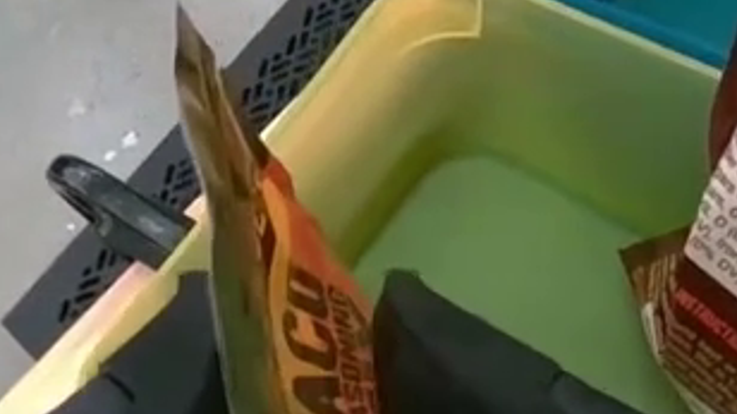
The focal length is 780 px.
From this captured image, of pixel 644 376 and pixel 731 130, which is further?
pixel 644 376

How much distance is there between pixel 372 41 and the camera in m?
0.163

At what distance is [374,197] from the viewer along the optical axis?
0.202 meters

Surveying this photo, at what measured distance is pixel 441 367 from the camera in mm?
81

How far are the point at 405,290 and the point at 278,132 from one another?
0.065 meters

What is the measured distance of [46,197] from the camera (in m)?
1.233

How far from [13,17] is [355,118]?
1449 mm

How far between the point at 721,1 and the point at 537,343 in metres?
0.109

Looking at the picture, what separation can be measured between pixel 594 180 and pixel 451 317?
11.8 centimetres

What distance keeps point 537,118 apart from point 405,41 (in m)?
0.042

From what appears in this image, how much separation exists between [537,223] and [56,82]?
4.211 feet

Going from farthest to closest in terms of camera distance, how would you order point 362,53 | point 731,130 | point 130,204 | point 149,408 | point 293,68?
point 293,68
point 130,204
point 362,53
point 731,130
point 149,408

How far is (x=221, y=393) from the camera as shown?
3.19 inches

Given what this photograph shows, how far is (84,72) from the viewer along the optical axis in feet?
4.320

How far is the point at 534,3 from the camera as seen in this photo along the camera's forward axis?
6.24 inches

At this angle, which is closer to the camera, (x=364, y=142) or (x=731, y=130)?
(x=731, y=130)

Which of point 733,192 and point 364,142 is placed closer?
point 733,192

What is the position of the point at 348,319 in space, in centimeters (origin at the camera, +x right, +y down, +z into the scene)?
(-0.4, 1.7, 11.7)

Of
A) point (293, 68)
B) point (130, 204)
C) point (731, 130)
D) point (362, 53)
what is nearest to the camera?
point (731, 130)

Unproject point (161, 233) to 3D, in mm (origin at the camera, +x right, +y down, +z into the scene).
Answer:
(-52, 7, 188)

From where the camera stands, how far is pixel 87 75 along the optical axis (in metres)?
1.316

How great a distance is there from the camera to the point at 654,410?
0.631 ft

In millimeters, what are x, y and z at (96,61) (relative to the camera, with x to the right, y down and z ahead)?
(-486, -262, 1323)
